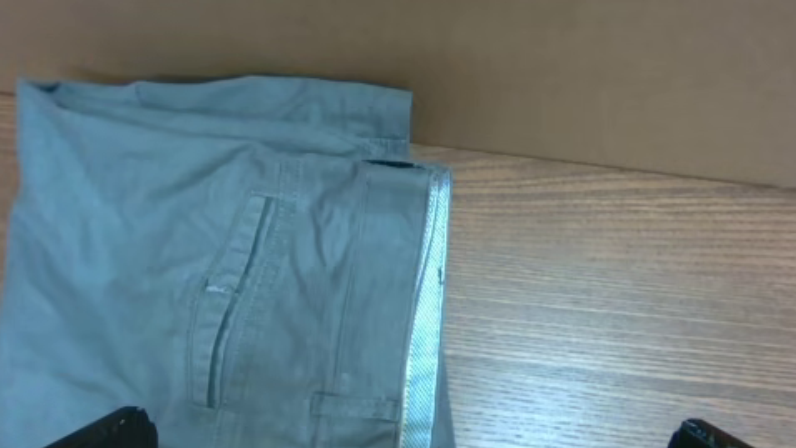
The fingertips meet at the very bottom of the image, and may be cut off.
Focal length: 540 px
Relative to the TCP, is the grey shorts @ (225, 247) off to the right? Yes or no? no
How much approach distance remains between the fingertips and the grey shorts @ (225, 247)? 222mm
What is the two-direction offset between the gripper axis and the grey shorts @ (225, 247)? left by 114mm, then down by 71mm
